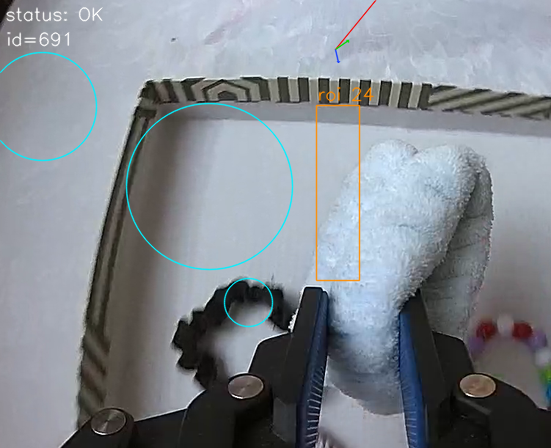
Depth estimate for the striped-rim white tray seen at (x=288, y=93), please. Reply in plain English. It's 0.221 meters away.
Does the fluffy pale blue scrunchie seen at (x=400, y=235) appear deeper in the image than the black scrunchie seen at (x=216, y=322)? No
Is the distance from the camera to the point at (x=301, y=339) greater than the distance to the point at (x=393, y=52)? No
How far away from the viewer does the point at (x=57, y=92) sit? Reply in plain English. I'd say 0.270 meters.
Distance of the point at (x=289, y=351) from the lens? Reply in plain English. It's about 0.099 meters away.
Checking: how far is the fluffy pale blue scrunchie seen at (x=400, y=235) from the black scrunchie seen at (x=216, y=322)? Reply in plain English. approx 0.115 meters
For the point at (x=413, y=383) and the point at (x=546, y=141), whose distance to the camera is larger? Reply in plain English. The point at (x=546, y=141) lies farther out.
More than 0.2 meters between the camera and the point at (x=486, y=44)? Yes
